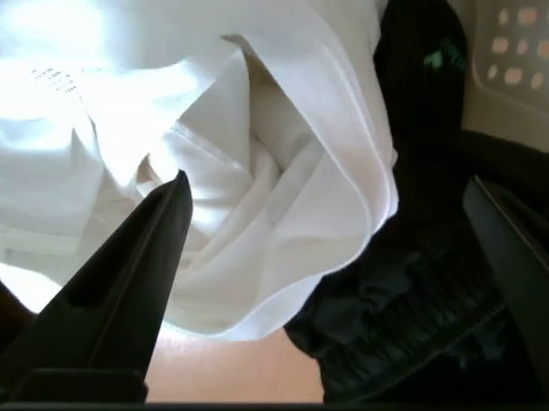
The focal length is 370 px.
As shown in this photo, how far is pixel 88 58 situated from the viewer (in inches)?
5.43

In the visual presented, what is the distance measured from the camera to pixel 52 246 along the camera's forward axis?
20.0 cm

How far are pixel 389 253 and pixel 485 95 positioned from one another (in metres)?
0.327

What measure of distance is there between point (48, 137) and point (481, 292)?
240mm

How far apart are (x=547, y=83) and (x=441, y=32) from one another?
0.138 metres

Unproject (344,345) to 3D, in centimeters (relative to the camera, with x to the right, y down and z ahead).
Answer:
(4.7, 9.4, 24.7)

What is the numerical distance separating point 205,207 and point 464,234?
156 millimetres

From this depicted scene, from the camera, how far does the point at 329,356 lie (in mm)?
256

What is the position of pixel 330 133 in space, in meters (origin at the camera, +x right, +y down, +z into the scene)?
(0.025, -0.032, 0.163)

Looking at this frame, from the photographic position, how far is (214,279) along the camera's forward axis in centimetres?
20.0

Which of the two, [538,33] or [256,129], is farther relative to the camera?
[538,33]

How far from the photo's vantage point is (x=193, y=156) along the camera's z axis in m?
0.200

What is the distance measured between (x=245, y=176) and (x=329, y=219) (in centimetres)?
5.4

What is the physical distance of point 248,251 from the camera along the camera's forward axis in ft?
0.646

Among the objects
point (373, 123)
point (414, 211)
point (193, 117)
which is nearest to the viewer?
point (373, 123)

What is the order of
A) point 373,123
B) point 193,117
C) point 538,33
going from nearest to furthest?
point 373,123 → point 193,117 → point 538,33

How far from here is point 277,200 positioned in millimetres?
197

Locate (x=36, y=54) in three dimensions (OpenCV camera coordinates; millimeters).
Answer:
(-83, -53, 136)

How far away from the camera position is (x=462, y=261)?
214mm

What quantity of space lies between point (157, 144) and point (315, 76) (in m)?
0.089

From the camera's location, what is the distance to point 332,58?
0.153 m

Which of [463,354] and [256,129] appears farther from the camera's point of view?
[463,354]

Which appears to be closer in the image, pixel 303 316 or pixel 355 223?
pixel 355 223
